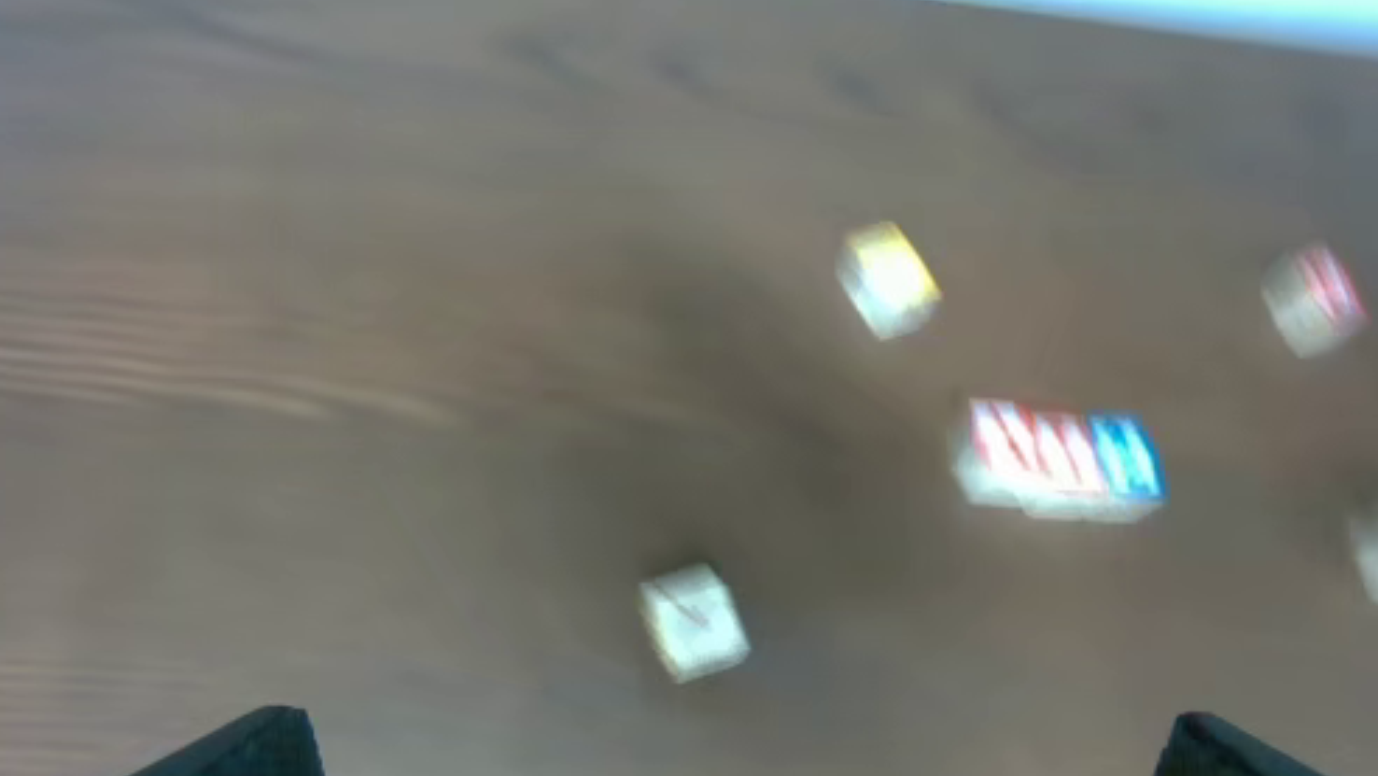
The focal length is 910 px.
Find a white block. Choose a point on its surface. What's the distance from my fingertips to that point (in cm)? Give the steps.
Where the fingertips would meet: at (720, 760), depth ~ 9.5 cm
White block: at (886, 281), depth ~ 46.5 cm
Ahead = object depth - fingertip depth = 46.5 - 9.5 = 37.0 cm
Right of the fingertips ~ 8.1 cm
Down from the fingertips ~ -11.4 cm
Straight-line distance = sqrt(ahead**2 + right**2 + down**2) = sqrt(37.0**2 + 8.1**2 + (-11.4)**2) = 39.6 cm
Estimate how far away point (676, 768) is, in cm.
37.7
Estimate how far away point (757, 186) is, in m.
0.517
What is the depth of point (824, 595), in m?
0.418
